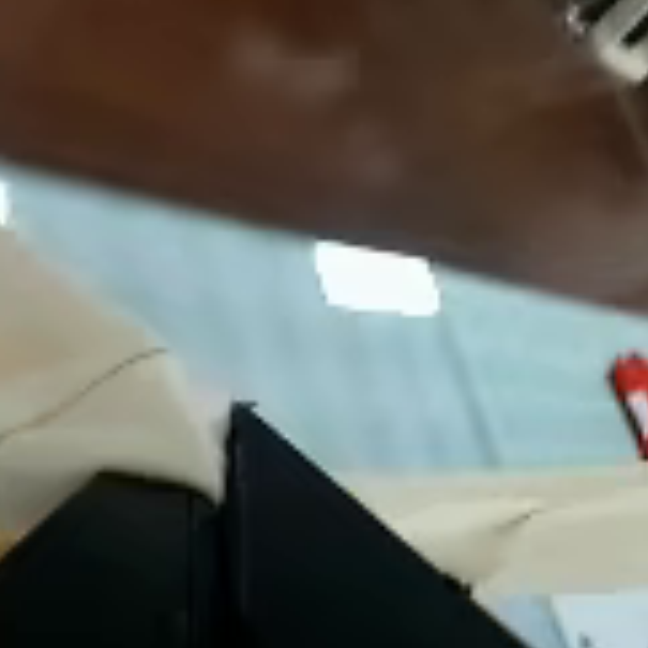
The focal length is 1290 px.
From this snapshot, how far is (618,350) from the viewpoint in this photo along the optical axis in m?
1.412

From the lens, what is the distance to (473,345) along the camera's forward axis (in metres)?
1.135

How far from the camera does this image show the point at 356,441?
3.008 feet

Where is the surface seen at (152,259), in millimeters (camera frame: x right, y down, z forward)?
(-109, -41, 818)

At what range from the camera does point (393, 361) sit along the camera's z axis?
1008mm

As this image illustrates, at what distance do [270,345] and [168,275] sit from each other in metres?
0.096

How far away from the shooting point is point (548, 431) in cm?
117.5

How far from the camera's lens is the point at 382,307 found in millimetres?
1039

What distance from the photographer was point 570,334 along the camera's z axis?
52.13 inches

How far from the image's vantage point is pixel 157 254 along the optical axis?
0.824m

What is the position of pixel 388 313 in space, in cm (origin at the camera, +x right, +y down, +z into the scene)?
(5.1, -0.9, 103.9)

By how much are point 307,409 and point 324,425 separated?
0.017 metres

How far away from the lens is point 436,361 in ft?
3.498

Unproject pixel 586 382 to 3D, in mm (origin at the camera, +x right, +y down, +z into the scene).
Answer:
(259, 58, 1301)
